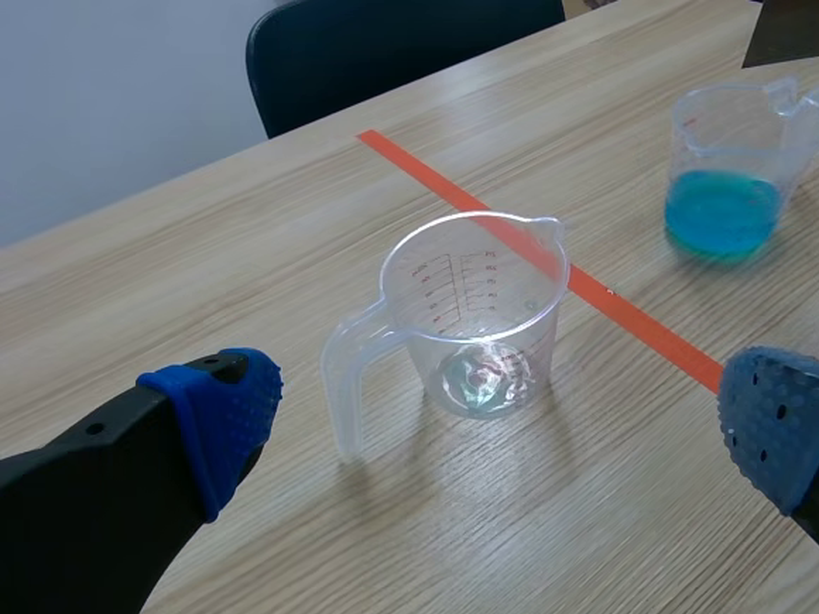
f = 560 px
Q1. What is the longest dimension of the blue-liquid cup?
A1. It comes to about 4.6 inches.

